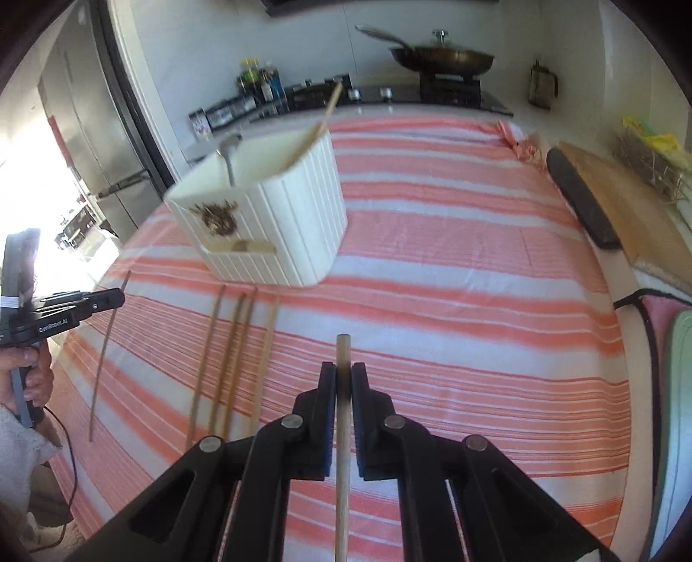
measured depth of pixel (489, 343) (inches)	7.8
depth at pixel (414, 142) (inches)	18.0
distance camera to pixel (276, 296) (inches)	10.6
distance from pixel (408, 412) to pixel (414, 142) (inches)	19.6
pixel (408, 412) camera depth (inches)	7.2
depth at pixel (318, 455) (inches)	2.6
